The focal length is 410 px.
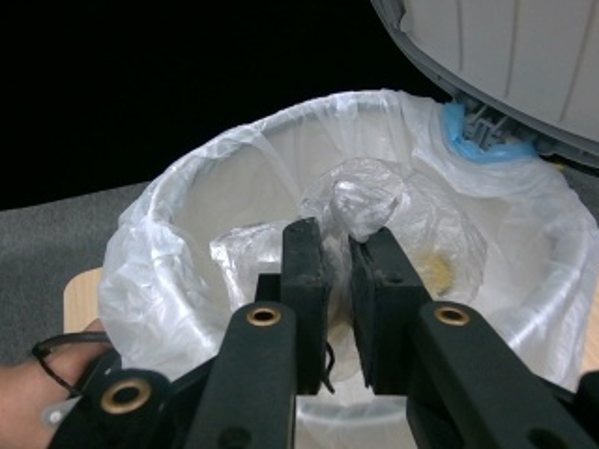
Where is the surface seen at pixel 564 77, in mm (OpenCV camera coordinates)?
(119, -66, 182)

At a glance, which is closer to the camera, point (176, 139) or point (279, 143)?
point (279, 143)

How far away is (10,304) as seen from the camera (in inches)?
43.99

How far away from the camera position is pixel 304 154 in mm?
282

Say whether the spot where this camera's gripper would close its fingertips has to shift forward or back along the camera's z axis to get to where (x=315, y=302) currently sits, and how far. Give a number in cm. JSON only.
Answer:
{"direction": "back", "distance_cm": 3.4}

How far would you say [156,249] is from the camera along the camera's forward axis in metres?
0.182

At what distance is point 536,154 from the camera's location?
22.5 cm

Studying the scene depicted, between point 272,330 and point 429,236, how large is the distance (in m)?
0.067

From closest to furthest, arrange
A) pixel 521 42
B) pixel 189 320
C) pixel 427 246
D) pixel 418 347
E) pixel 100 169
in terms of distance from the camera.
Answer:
pixel 418 347 < pixel 427 246 < pixel 189 320 < pixel 521 42 < pixel 100 169

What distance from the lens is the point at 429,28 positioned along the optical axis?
23.2 centimetres

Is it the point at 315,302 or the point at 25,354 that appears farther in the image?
the point at 25,354

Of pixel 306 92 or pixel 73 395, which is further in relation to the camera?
pixel 306 92

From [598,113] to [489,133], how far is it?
61 mm

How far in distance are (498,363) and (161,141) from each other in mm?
1177

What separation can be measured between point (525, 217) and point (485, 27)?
3.97 inches

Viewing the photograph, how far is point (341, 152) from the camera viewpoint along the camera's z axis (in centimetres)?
29.3

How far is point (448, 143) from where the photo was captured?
0.806 ft

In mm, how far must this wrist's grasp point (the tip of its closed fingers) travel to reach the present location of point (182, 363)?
94

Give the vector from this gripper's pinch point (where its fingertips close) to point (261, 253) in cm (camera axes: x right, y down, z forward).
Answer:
(-1.9, 0.2, 0.7)

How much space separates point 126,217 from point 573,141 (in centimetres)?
23.3

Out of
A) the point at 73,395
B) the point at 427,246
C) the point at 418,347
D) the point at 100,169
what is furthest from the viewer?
the point at 100,169

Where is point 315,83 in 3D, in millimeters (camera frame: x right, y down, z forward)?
(42, -377, 1085)

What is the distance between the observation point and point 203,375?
0.068 m

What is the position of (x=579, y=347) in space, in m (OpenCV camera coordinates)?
(0.134, 0.059, 0.194)

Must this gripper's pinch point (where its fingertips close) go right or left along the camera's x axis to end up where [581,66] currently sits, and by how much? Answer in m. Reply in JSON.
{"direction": "right", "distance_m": 0.111}

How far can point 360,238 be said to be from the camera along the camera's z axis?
0.097 meters

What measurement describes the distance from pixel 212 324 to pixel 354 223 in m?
0.085
